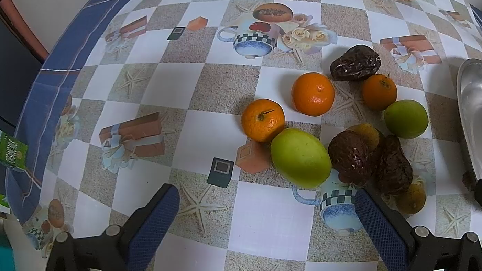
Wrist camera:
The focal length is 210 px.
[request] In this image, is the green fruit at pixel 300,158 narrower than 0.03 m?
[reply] no
